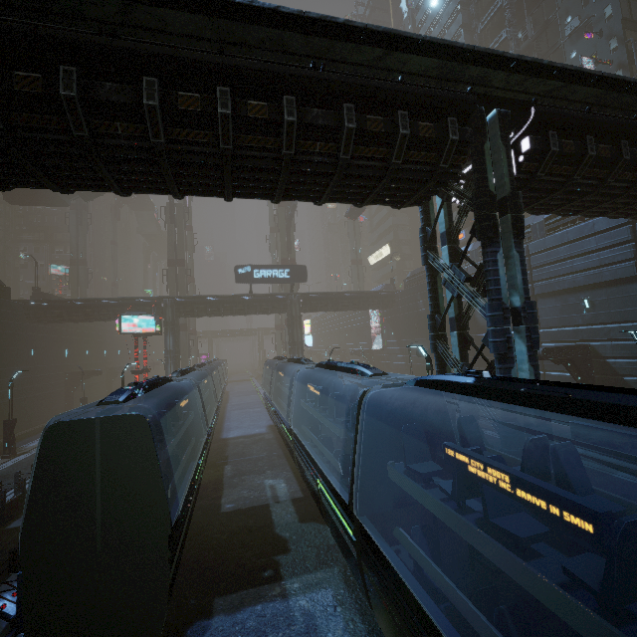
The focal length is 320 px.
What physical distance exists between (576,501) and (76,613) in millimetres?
9198

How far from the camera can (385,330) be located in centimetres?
4388

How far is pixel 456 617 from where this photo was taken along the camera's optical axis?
465 centimetres

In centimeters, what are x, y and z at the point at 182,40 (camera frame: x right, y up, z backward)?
(-269, 551, -631)

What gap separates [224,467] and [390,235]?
5602 cm

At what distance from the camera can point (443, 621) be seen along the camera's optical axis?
164 inches

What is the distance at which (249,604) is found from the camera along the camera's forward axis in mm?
8836

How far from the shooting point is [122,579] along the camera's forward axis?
672 centimetres

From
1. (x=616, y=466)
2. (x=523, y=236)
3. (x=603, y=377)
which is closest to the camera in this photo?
(x=523, y=236)

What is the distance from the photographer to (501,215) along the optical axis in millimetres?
8750

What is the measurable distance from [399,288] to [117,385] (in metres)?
54.6

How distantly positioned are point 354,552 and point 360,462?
225cm

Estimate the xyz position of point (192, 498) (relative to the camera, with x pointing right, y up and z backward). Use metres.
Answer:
(-4.18, -5.96, -10.56)

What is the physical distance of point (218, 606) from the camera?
884 centimetres

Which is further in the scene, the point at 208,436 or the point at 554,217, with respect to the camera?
the point at 554,217

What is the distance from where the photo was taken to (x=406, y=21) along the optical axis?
180 ft

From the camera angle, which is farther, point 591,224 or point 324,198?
point 591,224

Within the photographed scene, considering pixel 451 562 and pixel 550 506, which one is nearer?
pixel 550 506

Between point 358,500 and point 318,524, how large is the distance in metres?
7.20

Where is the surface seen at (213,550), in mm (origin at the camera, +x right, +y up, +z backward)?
(-3745, -8289, -11359)

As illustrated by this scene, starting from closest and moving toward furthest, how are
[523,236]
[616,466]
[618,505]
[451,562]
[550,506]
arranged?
[550,506] → [618,505] → [451,562] → [523,236] → [616,466]

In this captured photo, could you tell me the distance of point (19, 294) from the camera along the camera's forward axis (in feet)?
210

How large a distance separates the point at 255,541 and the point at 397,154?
13.5m
